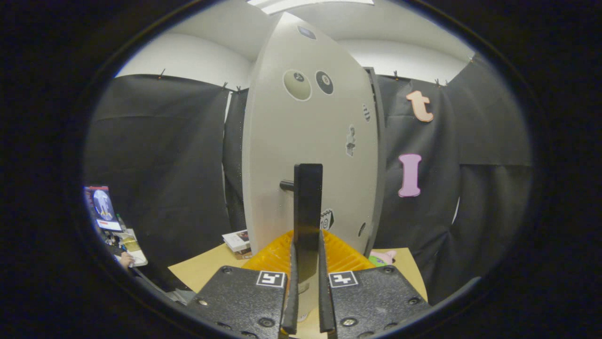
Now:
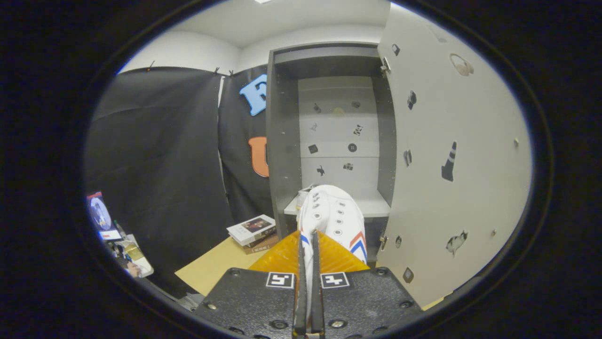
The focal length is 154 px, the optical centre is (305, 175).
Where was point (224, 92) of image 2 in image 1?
[231, 108]
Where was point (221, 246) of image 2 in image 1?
[215, 249]
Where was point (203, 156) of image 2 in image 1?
[208, 167]
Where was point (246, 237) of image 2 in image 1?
[238, 244]
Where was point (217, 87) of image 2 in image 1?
[225, 103]
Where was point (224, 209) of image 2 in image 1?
[223, 218]
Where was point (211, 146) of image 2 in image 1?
[216, 158]
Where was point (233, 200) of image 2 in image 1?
[233, 211]
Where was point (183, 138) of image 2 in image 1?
[190, 149]
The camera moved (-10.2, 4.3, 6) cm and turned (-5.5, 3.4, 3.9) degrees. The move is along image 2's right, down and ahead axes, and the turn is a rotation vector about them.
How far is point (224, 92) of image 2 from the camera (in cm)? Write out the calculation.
In image 1: (231, 108)
Lens distortion: too large to triangulate
Depth ≈ 95.2 cm
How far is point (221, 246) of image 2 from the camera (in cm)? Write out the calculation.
In image 1: (215, 249)
Lens distortion: too large to triangulate
Depth ≈ 67.2 cm
